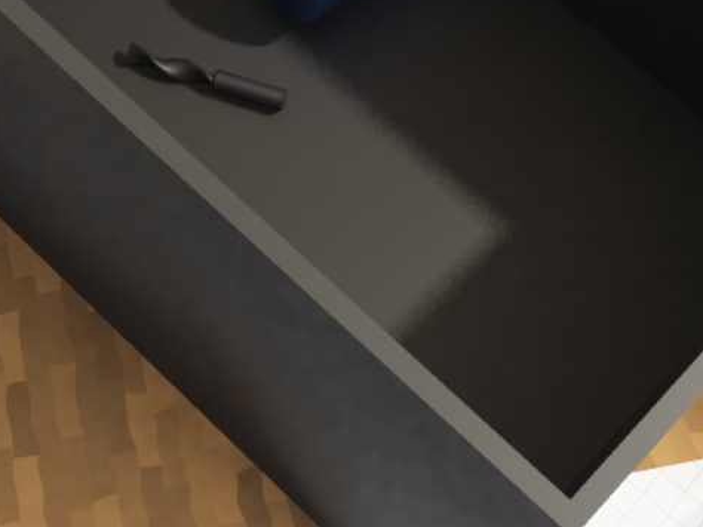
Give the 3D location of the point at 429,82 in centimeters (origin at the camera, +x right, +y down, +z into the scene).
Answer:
(4.0, -9.2, 71.1)

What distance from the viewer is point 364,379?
0.44 metres

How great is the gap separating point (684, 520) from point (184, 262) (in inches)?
11.09

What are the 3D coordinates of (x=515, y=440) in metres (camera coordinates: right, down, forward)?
(0.075, 0.081, 0.639)

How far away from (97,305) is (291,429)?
141mm

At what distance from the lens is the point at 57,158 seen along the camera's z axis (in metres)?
0.52

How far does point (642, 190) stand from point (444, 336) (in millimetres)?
131

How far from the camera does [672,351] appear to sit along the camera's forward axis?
0.67m

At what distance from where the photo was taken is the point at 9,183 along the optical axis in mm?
600

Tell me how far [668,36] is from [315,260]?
0.21 metres

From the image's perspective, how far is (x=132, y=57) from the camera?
69.1cm

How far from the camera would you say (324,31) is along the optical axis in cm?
71.7

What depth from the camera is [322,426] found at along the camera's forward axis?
50.7 cm

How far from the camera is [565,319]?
2.186 ft

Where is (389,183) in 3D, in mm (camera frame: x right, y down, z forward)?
(19, -39, 686)

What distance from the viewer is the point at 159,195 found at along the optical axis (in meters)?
0.46
